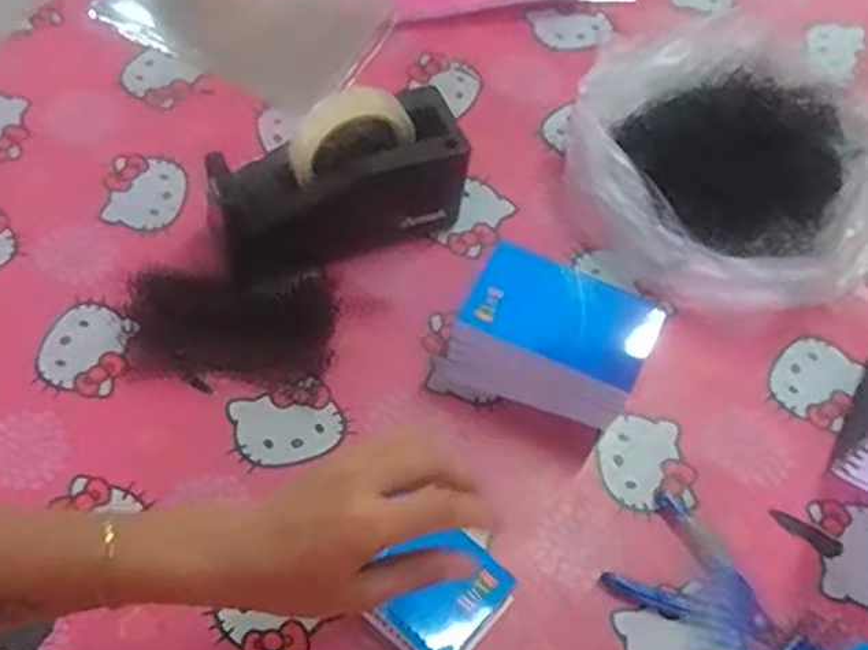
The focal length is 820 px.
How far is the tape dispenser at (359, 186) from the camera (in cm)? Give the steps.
Edge pixels: (219, 220), (470, 148)
Real size ~ 20.6 cm
Size in the image = sqrt((470 - 219)**2 + (220 - 148)**2) = 261 px
Distance from the camera = focal length * real size / size in the image = 820 * 20.6 / 261 = 64.7 cm
